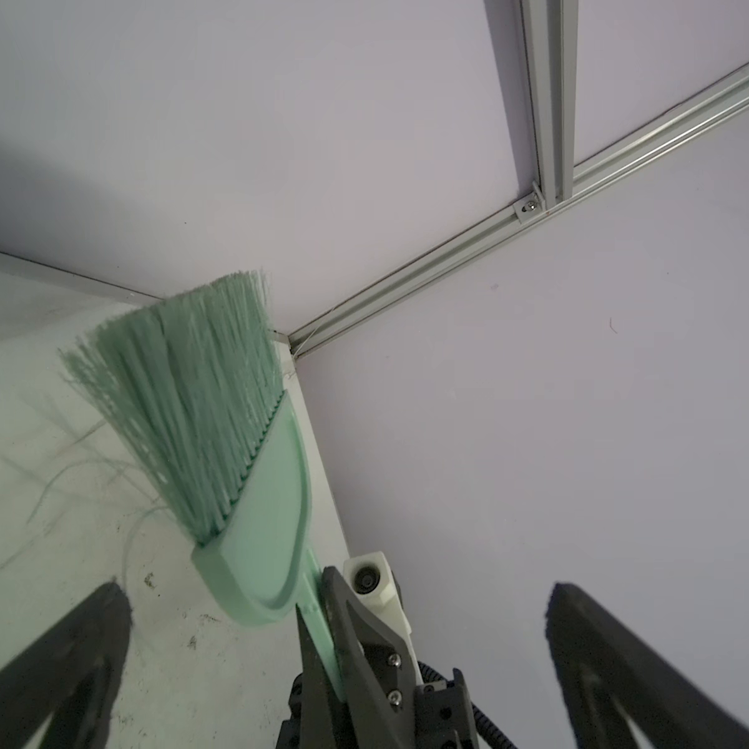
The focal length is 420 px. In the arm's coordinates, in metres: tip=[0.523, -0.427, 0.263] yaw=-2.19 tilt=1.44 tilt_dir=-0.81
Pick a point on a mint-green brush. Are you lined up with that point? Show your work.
Mint-green brush: at (268, 518)
Going straight down, the gripper lands: left of the image
Offset right in the image ≈ 0.017 m
Offset up in the image ≈ 0.047 m
Image right, in the arm's axes = (cos(yaw), sin(yaw)) = (cos(-2.19), sin(-2.19)) = (-0.580, -0.814)
Image up, in the arm's axes = (-sin(yaw), cos(yaw)) = (0.814, -0.580)
Move = offset right × image right + offset up × image up = 0.017 × (-0.580, -0.814) + 0.047 × (0.814, -0.580) = (0.028, -0.041) m
New position = tip + move = (0.523, -0.427) + (0.028, -0.041) = (0.551, -0.468) m
Length of the move = √(0.028² + (-0.041)²) = 0.050 m
Lined up (within 0.02 m)? 0.050 ≥ 0.02, so no
